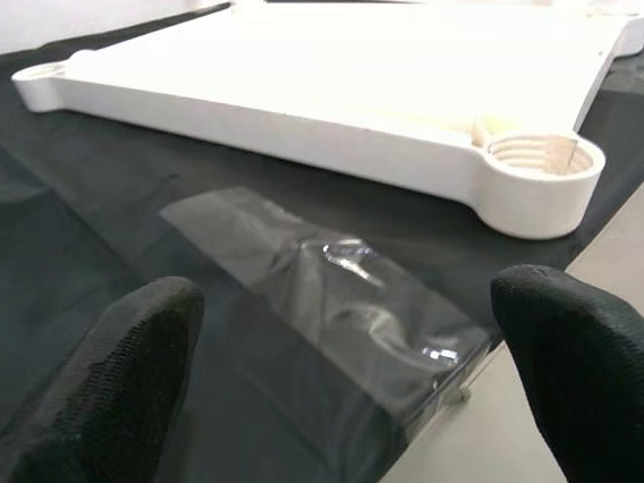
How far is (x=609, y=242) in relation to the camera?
22.9 cm

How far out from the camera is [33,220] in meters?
0.271

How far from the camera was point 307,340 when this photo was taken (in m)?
0.185

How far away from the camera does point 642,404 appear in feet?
0.203

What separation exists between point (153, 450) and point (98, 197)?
248 millimetres

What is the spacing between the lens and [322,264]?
0.729 ft

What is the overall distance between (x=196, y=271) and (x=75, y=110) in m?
0.299

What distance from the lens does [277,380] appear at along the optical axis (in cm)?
16.8

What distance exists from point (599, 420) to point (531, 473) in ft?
0.270

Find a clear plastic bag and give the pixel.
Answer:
(336,286)

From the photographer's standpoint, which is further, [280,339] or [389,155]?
[389,155]

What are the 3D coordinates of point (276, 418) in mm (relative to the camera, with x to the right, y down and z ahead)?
(-15, 59, 155)

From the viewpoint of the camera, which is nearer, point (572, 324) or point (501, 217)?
point (572, 324)

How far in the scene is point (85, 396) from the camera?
6.1 cm

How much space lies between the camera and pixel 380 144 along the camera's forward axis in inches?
10.45

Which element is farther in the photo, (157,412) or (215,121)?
(215,121)

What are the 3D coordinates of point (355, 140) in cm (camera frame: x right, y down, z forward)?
(2.0, -6.0, 27.4)

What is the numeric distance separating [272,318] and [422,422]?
2.91 inches
